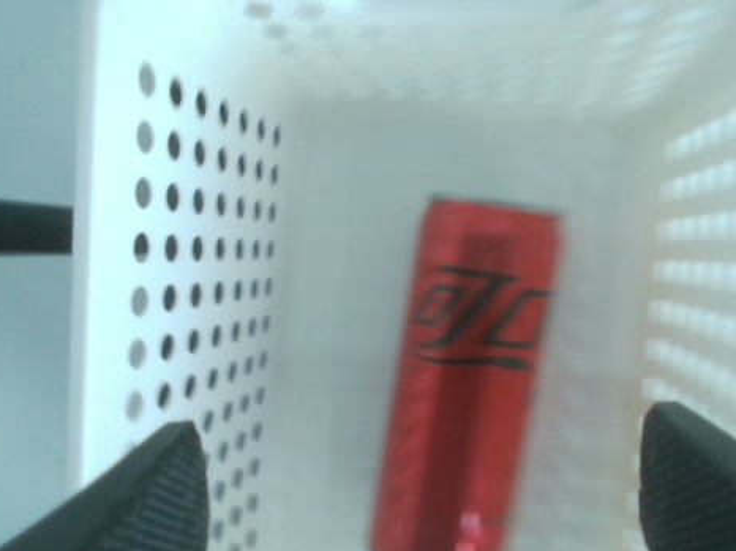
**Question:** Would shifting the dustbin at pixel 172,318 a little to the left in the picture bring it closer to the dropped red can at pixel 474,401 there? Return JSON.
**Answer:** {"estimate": "no"}

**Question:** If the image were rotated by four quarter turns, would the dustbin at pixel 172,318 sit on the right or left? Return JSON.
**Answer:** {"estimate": "left"}

